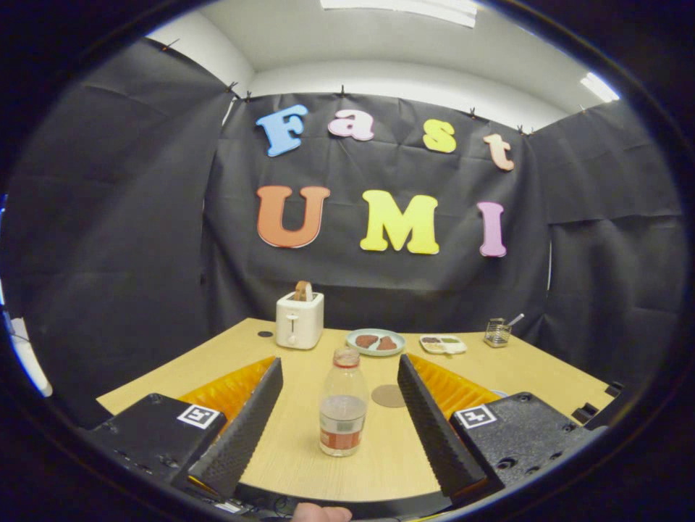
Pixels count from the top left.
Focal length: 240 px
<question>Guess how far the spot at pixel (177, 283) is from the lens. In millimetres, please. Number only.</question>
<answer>802</answer>
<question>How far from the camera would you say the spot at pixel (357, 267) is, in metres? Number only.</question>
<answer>0.971</answer>
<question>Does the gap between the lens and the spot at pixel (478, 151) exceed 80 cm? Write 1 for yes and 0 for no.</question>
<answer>1</answer>
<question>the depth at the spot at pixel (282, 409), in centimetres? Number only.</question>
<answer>35.6</answer>
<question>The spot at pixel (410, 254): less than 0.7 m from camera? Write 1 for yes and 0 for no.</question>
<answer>0</answer>
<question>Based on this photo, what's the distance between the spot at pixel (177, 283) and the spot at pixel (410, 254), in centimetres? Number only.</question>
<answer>99.9</answer>
